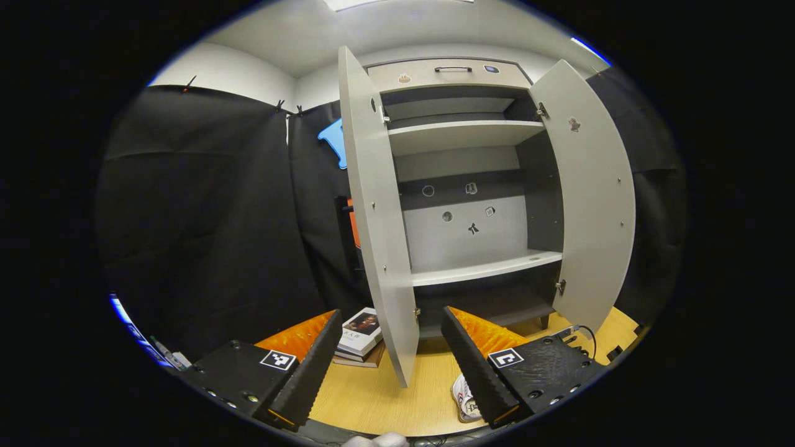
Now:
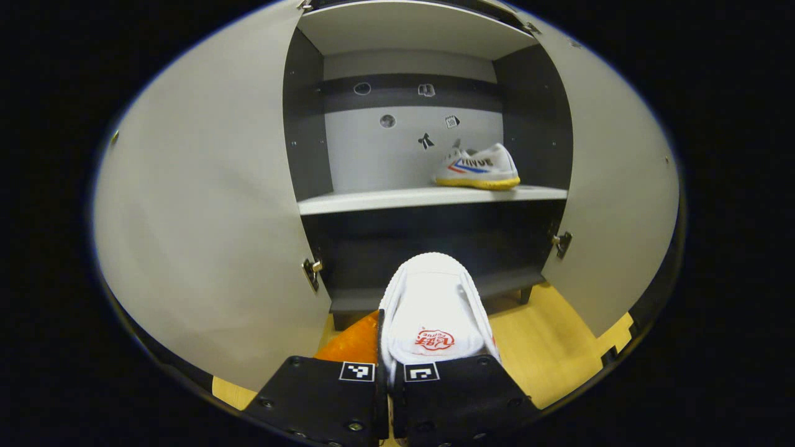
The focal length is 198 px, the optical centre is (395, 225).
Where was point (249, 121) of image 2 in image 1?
[399, 245]
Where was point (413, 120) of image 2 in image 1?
[464, 214]
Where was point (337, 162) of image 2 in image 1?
[415, 245]
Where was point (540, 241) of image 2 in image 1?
[550, 287]
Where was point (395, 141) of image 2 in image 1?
[453, 231]
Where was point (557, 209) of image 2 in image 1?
[557, 266]
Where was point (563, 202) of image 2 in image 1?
[560, 262]
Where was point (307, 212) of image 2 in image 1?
[414, 285]
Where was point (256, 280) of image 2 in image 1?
[406, 316]
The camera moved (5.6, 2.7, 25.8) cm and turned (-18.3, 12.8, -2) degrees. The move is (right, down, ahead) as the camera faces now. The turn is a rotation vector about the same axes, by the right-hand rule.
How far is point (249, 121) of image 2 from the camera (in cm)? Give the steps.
Same point in image 1: (399, 245)
Lens distortion: too large to triangulate
Depth ≈ 12.2 cm
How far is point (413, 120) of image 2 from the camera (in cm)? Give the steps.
Same point in image 1: (464, 214)
Lens distortion: too large to triangulate
Depth ≈ 41.9 cm
